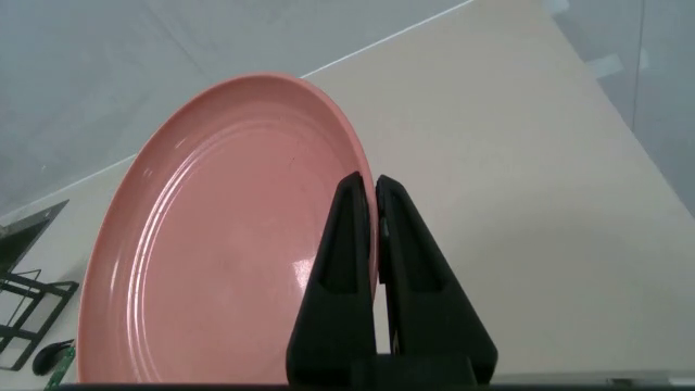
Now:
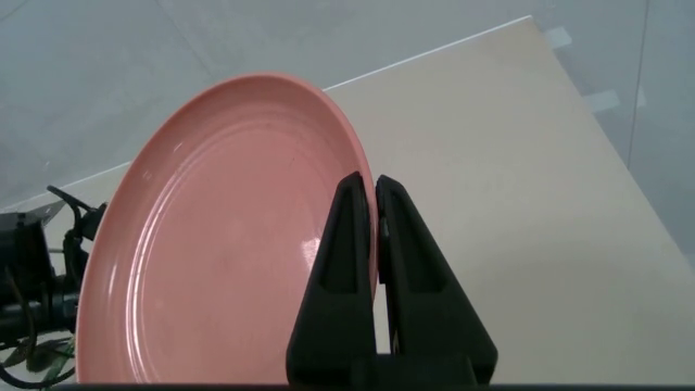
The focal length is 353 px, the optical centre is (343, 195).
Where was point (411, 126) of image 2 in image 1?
[402, 102]
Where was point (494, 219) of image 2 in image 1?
[490, 192]
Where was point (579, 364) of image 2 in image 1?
[583, 336]
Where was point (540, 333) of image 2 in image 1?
[541, 307]
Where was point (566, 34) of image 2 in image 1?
[563, 0]
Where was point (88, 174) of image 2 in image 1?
[86, 175]
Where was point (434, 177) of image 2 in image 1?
[427, 153]
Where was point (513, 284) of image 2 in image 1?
[511, 257]
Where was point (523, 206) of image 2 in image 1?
[520, 176]
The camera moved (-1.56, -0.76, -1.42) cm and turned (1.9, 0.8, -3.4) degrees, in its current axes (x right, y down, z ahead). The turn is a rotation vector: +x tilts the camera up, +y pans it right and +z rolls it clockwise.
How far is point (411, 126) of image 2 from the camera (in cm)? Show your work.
Same point in image 1: (402, 102)
Lens distortion: small
Corrected for the turn = (402, 102) rotated by (-1.9, -0.8, 3.4) degrees = (402, 118)
Shift in x = 402 − 411 = -9 px, too small to triangulate
Depth ≈ 49.9 cm
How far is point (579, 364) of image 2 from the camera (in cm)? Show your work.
Same point in image 1: (583, 336)
Lens distortion: small
Corrected for the turn = (583, 336) rotated by (-1.9, -0.8, 3.4) degrees = (570, 362)
Shift in x = 570 − 579 = -9 px, too small to triangulate
Depth ≈ 23.6 cm
